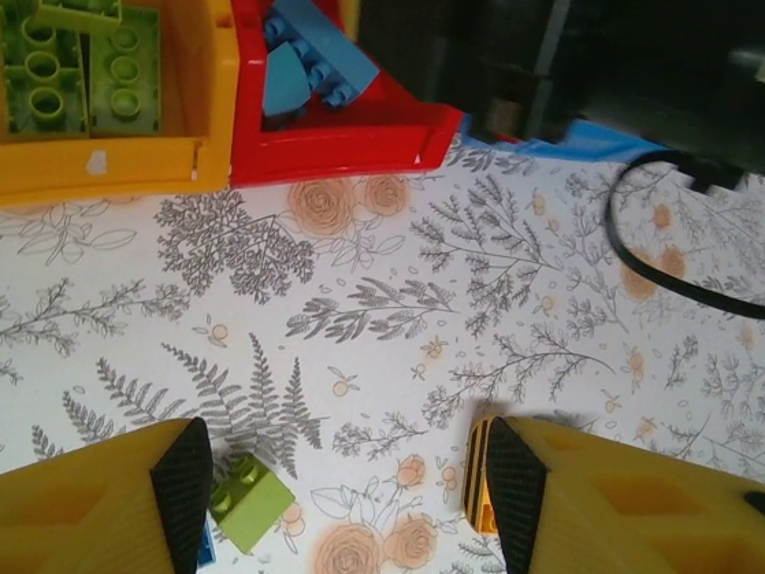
Seen from the camera, to align the gripper with the orange brick near (475, 488), should I move the gripper left or right? Right
With 12 o'clock as straight ahead, which is closer to the direction of the green brick near (252, 500) for a viewer at the camera looking where it looks: 3 o'clock or 9 o'clock? 9 o'clock
To slide the green brick near (252, 500) until it touches the orange brick near (475, 488), which way, right or left, must the green brick near (252, 500) be pushed as seen in the image? Right
